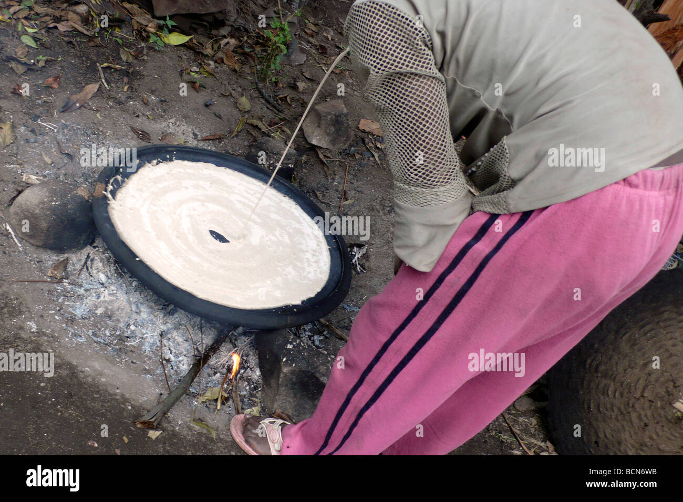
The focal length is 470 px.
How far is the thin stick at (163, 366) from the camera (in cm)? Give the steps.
Opposite edges: (160, 332), (169, 395)
Real size ~ 31.8 cm
Apparent size = sqrt((169 - 160)**2 + (395 - 332)**2) = 64 px
Distance from the camera = focal length * real size / apparent size = 470 * 31.8 / 64 = 233.5 cm
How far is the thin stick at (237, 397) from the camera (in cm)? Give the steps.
Opposite edges: (233, 378), (239, 414)
Real size ~ 18.3 cm
Apparent size = sqrt((239 - 233)**2 + (414 - 378)**2) = 36 px
Distance from the camera = focal length * real size / apparent size = 470 * 18.3 / 36 = 238.9 cm
